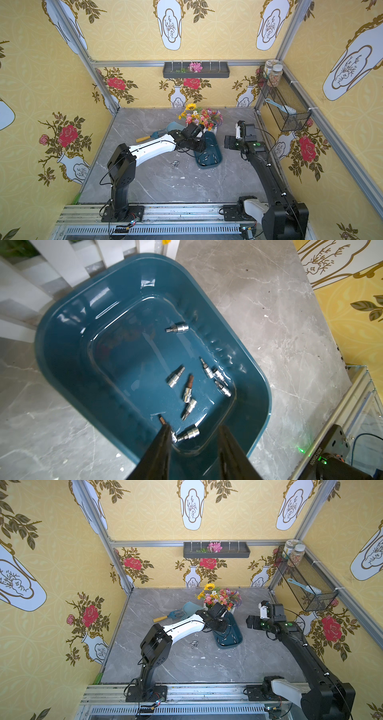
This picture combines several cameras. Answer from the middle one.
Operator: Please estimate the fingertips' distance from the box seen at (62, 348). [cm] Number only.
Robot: 14.1
